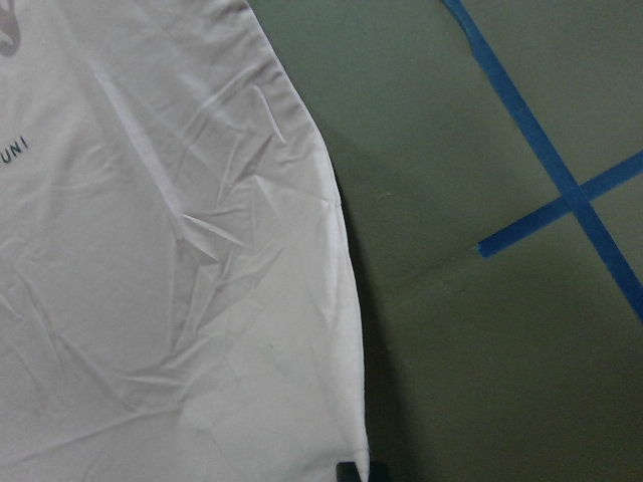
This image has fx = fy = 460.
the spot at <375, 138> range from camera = 29.0 cm
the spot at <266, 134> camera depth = 30.0 cm
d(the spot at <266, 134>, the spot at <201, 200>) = 6.2 cm
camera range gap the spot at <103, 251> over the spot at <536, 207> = 6.2 cm
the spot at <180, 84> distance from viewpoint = 32.0 cm
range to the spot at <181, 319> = 30.8 cm
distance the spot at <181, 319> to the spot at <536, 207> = 23.1 cm
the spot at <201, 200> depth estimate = 30.8 cm
